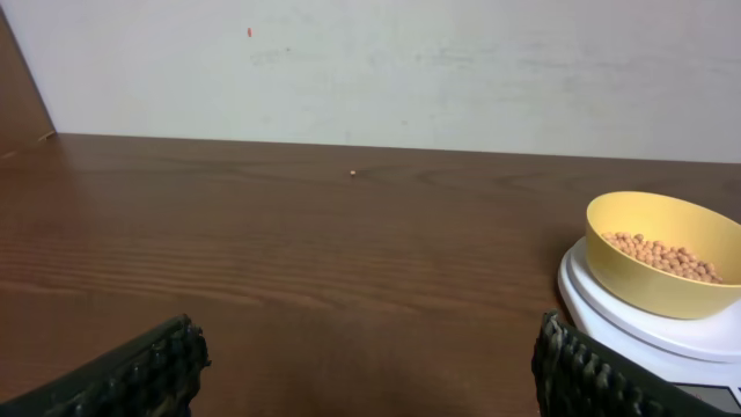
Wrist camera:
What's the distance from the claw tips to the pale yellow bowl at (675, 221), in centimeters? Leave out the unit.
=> 34.3
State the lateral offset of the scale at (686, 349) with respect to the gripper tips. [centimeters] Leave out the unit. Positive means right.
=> +21.3
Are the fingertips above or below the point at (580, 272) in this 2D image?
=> below
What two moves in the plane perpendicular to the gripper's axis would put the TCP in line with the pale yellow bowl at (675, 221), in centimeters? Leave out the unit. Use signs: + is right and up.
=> +25.9, -7.8
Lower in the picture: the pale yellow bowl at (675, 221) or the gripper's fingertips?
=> the gripper's fingertips
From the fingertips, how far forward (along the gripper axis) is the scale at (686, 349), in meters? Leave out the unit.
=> 0.116
